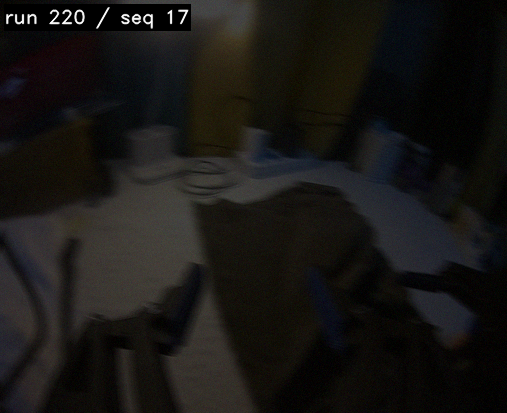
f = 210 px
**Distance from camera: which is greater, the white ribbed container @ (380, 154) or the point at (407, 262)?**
the white ribbed container @ (380, 154)

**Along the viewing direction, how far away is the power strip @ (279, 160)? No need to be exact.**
43 cm

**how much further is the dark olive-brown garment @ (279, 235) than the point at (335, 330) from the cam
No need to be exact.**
19 cm

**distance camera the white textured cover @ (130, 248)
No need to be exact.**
22 cm

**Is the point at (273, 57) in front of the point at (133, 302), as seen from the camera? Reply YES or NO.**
NO

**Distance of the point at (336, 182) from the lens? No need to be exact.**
45 cm

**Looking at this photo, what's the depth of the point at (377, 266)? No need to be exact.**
23 cm

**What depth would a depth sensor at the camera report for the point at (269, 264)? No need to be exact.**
22 cm

